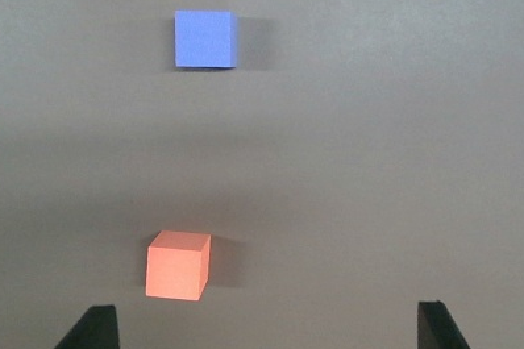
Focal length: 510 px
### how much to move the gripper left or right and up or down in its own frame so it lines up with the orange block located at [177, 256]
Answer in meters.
left by 0.127 meters and down by 0.133 meters

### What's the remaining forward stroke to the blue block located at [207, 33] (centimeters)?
39.3 centimeters

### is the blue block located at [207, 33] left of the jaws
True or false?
true

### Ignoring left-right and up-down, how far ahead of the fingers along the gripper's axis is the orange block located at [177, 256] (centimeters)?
40.0 centimeters

